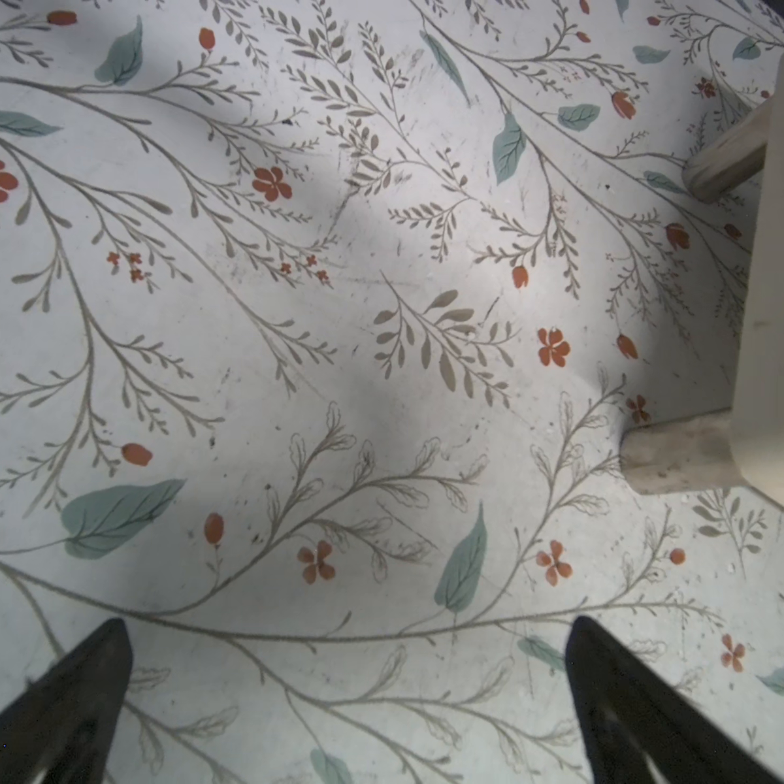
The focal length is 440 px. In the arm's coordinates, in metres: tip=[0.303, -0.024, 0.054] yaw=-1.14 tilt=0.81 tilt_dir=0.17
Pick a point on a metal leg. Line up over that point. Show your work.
Metal leg: pixel (675, 455)
Going straight down, the gripper lands at: (306, 616)
Gap right in the picture: about 0.127 m
Gap up in the picture: about 0.046 m
Picture right, in the arm's axes = (cos(yaw), sin(yaw)) = (cos(-1.14), sin(-1.14)) = (0.418, -0.909)
Picture up, in the arm's axes = (-sin(yaw), cos(yaw)) = (0.909, 0.418)
Move = gap right * picture right + gap up * picture up = 0.127 * (0.418, -0.909) + 0.046 * (0.909, 0.418) = (0.095, -0.096) m
New position = tip + move = (0.303, -0.024) + (0.095, -0.096) = (0.398, -0.120) m
Length of the move = sqrt(0.095^2 + (-0.096)^2) = 0.135 m
Lined up to begin with (within 0.02 m)? 0.135 >= 0.02, so no
